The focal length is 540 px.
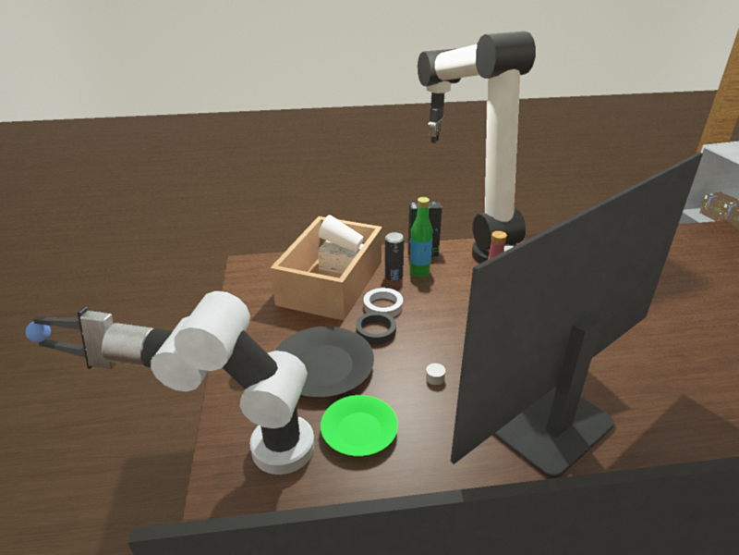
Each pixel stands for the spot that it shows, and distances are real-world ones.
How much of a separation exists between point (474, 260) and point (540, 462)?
736 mm

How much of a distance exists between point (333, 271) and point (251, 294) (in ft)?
0.80

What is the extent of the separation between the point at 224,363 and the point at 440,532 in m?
0.42

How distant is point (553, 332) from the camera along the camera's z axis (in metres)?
0.90

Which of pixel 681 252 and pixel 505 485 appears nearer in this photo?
pixel 505 485

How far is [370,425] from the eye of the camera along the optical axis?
1.11 m

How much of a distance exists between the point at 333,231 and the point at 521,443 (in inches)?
29.87

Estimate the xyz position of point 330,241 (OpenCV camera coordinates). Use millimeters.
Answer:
(-116, -105, 1604)

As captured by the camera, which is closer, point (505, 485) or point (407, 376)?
point (505, 485)

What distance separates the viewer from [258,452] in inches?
40.09

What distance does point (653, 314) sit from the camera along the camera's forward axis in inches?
55.64

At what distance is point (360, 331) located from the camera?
1.33 metres

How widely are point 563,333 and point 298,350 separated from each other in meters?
0.63

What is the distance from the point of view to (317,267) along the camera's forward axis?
1.61 meters

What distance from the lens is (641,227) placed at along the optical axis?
3.115ft

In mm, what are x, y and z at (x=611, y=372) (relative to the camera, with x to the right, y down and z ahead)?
(551, 216, 1239)

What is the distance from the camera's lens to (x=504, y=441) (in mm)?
1070

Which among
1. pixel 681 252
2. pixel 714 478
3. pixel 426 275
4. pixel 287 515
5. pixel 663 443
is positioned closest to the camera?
pixel 287 515

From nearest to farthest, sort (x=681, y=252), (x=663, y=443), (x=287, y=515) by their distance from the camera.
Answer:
(x=287, y=515)
(x=663, y=443)
(x=681, y=252)

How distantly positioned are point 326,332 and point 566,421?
582mm

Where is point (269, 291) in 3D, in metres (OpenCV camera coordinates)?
(-0.279, 0.040, 1.513)

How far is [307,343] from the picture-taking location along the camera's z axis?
131.6 centimetres

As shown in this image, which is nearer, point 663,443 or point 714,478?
point 714,478
